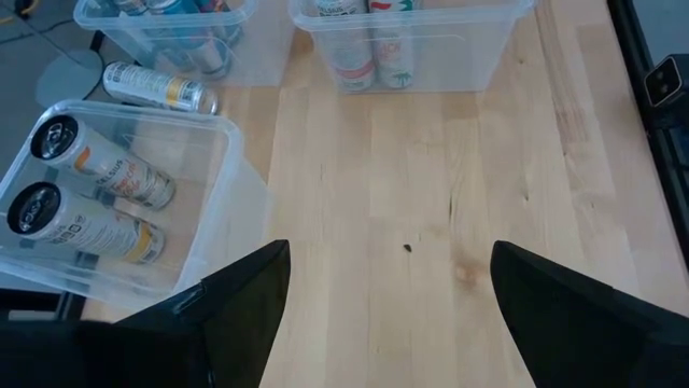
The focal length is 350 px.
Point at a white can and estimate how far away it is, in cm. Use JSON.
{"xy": [346, 44], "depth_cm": 40.1}
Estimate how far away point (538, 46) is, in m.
0.483
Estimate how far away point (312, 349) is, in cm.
39.5
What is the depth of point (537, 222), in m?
0.400
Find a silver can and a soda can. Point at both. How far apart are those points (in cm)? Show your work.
Silver can: at (137, 85), depth ≈ 49.5 cm
Soda can: at (56, 217), depth ≈ 32.3 cm
Offset in the image plane ≈ 18.1 cm
Depth offset = 49.5 - 32.3 = 17.2 cm
Straight-line distance = √(offset in the image plane² + depth offset²) = √(18.1² + 17.2²) = 25.0 cm
